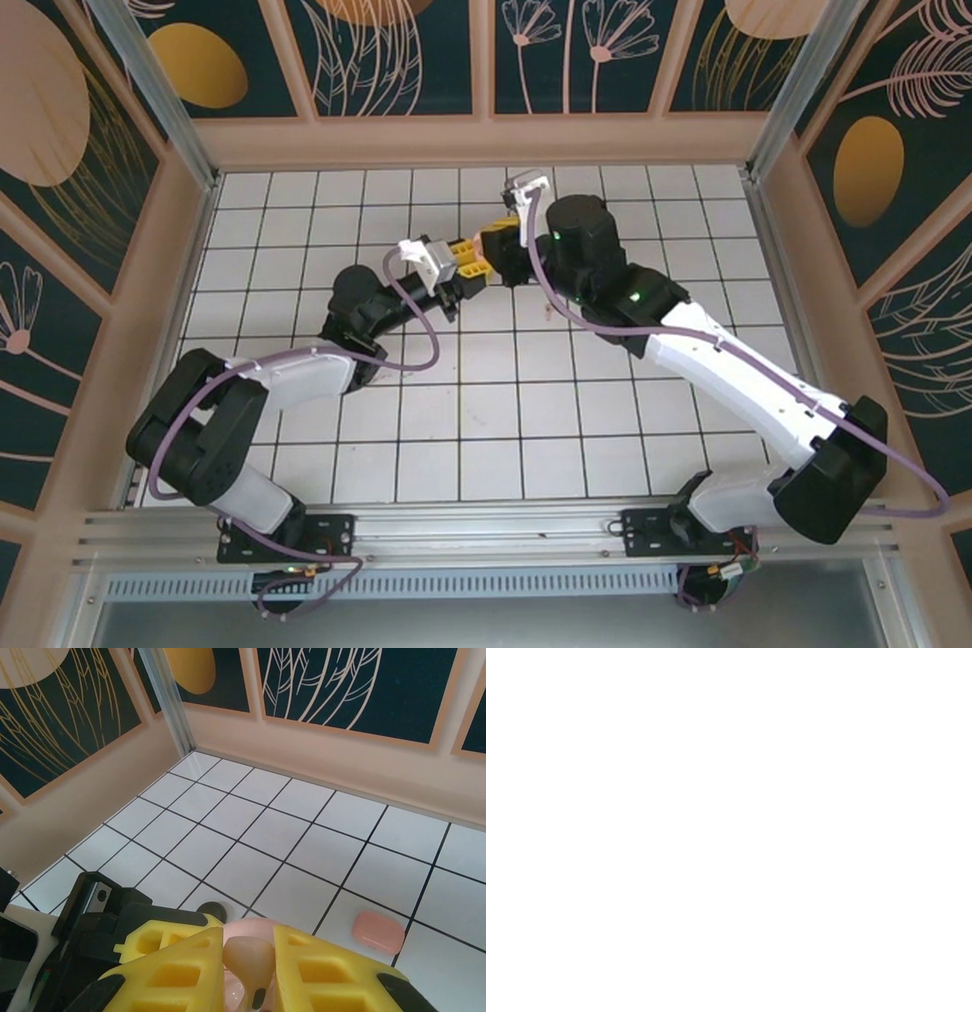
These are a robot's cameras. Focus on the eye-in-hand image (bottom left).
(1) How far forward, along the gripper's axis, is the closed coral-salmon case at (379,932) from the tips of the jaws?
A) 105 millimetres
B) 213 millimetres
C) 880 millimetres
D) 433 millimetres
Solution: B
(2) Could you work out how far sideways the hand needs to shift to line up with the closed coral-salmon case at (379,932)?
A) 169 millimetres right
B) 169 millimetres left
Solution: A
